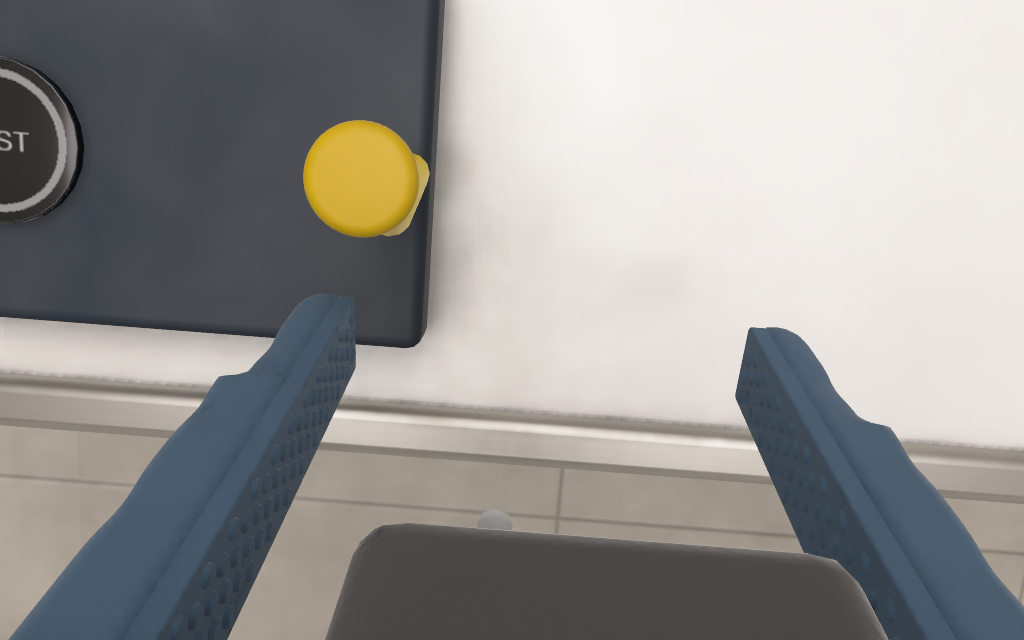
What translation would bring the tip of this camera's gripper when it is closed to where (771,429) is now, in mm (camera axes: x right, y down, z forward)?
(39, 14, -25)

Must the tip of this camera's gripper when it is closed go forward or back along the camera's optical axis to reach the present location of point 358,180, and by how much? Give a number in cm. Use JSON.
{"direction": "back", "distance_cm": 3.2}

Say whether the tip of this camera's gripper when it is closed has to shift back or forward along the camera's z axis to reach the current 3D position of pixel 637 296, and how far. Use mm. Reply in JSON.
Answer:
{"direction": "forward", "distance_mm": 52}

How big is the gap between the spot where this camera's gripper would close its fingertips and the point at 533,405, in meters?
0.061

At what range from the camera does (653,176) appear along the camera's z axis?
0.213 meters

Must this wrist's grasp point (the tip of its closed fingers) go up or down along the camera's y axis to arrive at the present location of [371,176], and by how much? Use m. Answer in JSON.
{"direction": "up", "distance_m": 0.030}

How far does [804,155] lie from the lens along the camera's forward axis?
0.212 m

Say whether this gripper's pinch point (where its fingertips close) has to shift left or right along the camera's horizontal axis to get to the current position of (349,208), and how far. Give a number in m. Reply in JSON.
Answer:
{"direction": "left", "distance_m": 0.036}

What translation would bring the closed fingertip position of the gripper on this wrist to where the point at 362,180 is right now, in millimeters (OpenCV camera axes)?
(-33, -30, -32)

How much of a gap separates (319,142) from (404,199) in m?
0.017

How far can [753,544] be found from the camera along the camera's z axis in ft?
3.319

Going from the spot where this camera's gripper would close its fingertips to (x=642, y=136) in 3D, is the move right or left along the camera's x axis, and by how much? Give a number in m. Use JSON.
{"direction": "right", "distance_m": 0.027}

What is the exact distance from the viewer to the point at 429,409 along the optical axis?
0.739 feet

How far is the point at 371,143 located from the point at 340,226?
1.5cm

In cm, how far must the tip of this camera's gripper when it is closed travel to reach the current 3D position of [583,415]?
6.4

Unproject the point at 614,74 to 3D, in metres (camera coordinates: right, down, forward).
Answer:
(0.027, -0.064, 0.208)

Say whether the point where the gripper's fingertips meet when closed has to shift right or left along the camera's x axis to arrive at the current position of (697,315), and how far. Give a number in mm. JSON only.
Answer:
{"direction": "right", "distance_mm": 44}

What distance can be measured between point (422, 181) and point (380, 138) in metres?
0.052

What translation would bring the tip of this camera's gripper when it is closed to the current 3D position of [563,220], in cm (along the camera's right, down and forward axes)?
(0.6, -3.3, 4.8)

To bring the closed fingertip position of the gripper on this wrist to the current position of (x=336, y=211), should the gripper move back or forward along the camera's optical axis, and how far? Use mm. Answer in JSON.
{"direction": "back", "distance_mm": 31}
